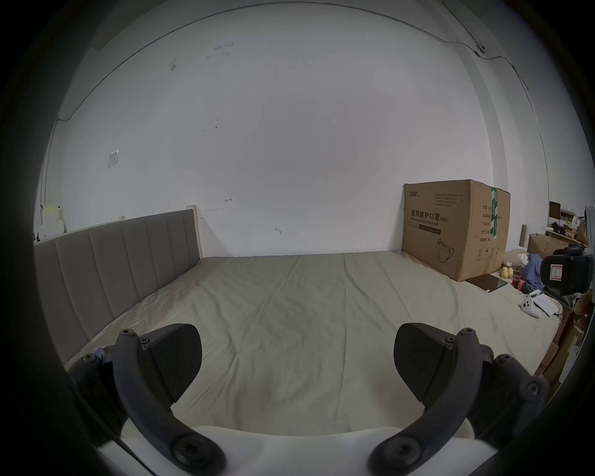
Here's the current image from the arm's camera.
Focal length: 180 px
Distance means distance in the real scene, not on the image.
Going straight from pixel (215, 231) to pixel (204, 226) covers 8.9 centimeters.
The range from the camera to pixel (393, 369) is 28.5 centimeters.
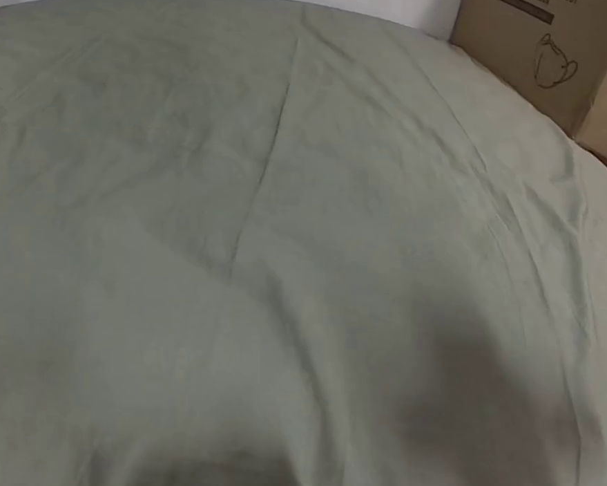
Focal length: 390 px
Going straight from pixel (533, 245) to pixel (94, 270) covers 34.3 centimeters.
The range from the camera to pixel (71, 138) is 26.6 centimeters.
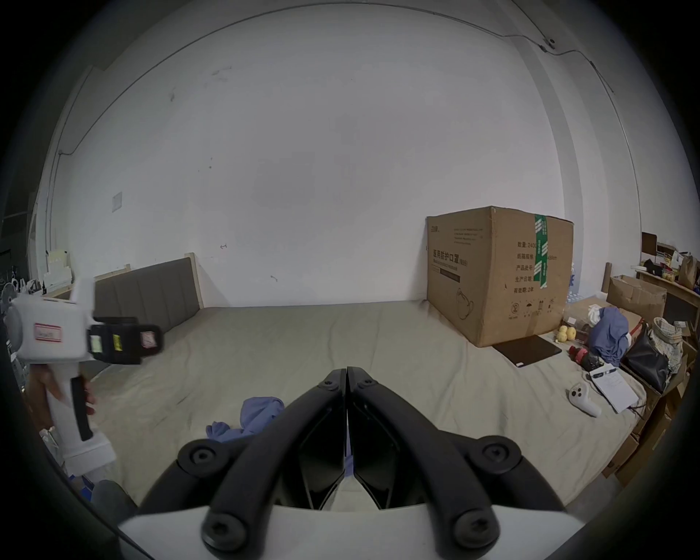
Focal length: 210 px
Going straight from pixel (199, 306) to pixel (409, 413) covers 153.3 centimeters.
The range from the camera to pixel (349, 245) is 116.2 centimeters.
